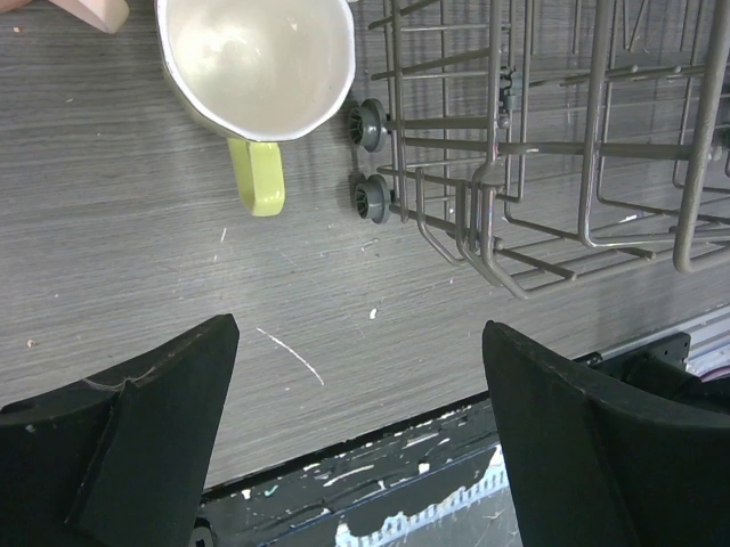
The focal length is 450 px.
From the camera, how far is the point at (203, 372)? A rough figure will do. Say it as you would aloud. Twelve centimetres.
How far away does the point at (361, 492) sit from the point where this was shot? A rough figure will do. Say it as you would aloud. Forty-two centimetres.
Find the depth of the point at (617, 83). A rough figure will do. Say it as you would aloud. Forty-two centimetres.
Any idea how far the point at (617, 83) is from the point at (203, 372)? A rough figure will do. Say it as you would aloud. Forty-seven centimetres.
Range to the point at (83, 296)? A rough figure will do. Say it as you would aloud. Twenty-eight centimetres.
